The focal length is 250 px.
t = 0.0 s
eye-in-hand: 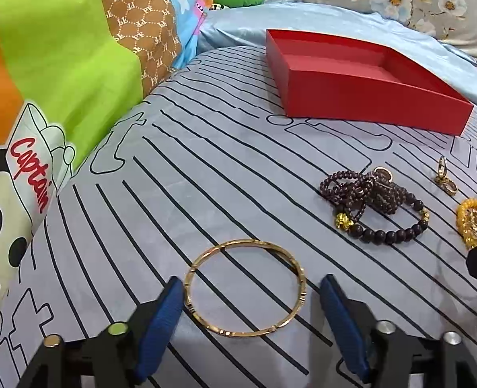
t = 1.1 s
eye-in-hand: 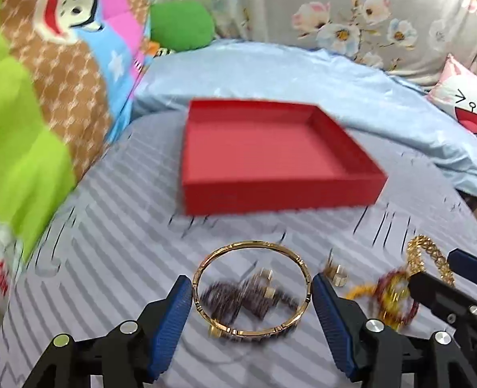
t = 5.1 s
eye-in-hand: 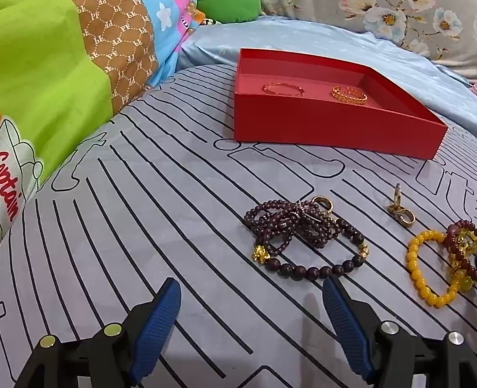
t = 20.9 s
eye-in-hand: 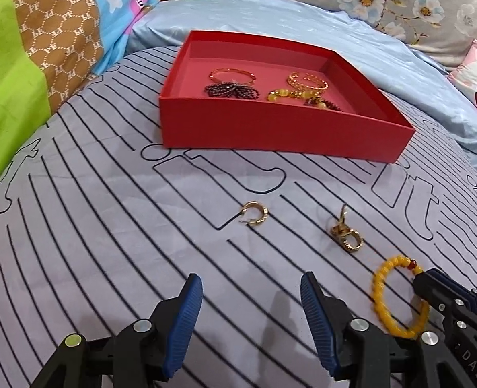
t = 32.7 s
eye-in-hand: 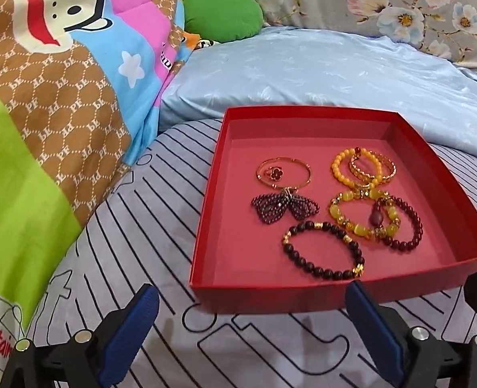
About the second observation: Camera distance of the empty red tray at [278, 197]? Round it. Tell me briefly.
Looks like 10 in.
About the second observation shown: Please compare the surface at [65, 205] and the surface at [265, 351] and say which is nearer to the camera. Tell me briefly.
I'd say the surface at [265, 351].
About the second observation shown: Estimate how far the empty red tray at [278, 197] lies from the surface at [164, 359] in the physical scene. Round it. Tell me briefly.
Approximately 8 in.
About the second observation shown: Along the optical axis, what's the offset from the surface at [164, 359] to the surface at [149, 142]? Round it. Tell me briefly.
It's 12 in farther away.
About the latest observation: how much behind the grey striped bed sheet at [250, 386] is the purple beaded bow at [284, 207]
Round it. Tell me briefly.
That's about 4 in.
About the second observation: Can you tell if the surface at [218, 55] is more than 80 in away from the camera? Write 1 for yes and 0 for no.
0
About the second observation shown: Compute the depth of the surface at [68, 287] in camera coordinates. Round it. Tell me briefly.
The surface at [68, 287] sits about 7 in away.
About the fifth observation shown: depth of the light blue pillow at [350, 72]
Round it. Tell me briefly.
Its depth is about 18 in.
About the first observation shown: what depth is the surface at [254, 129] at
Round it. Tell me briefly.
Maybe 8 in.
